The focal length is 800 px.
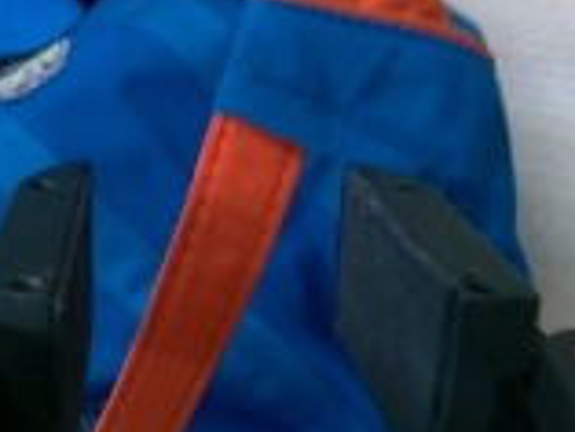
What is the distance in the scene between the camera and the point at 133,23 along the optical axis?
0.154 m

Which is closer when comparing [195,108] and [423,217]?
[423,217]

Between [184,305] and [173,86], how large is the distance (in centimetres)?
6.0

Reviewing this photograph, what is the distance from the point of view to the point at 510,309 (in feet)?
0.240

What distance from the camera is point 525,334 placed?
7.4 cm

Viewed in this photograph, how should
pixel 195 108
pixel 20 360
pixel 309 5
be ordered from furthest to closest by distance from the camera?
1. pixel 195 108
2. pixel 309 5
3. pixel 20 360

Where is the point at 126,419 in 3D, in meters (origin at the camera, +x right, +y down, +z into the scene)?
(-0.022, 0.028, 0.108)

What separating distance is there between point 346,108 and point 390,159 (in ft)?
0.033

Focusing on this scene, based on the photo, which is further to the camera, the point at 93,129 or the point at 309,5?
the point at 93,129

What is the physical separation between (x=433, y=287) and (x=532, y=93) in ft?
0.364

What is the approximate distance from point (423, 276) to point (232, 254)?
3.0cm

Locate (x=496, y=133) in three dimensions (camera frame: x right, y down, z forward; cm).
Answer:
(2.9, -1.2, 12.0)

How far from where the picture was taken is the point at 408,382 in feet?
0.269

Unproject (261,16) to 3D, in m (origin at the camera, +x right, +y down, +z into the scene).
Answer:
(-0.003, -0.025, 0.098)

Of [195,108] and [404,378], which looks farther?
[195,108]

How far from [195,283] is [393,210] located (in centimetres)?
2.8

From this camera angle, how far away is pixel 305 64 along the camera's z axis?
102 mm

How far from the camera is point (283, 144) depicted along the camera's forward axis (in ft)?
0.332

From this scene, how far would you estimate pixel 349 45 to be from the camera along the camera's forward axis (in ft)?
0.340

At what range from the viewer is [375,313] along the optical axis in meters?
0.089

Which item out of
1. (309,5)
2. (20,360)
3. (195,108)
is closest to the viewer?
(20,360)

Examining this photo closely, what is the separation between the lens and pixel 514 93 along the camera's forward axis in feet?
0.583
